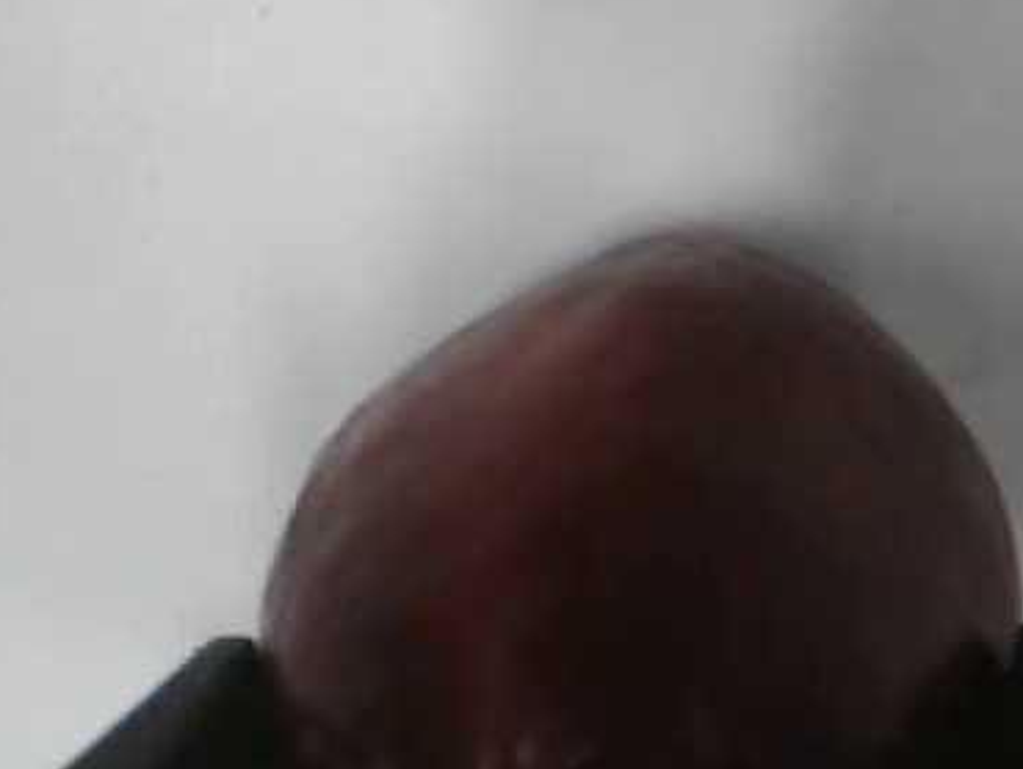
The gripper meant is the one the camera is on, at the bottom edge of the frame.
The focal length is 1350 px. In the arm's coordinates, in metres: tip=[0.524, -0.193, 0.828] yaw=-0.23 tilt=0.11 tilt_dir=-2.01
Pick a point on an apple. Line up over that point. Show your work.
Apple: pixel (637, 540)
Spot straight below the gripper: (642, 743)
Gap right in the image ≈ -0.001 m
Gap up in the image ≈ 0.029 m
Image right, in the arm's axes = (cos(yaw), sin(yaw)) = (cos(-0.23), sin(-0.23)) = (0.974, -0.228)
Image up, in the arm's axes = (-sin(yaw), cos(yaw)) = (0.228, 0.974)
Move = gap right · image right + gap up · image up = -0.001 · (0.974, -0.228) + 0.029 · (0.228, 0.974) = (0.006, 0.028) m
New position = tip + move = (0.524, -0.193) + (0.006, 0.028) = (0.530, -0.165) m
Length of the move = √(0.006² + 0.028²) = 0.029 m
Already lined up (within 0.02 m)? 0.029 ≥ 0.02, so no
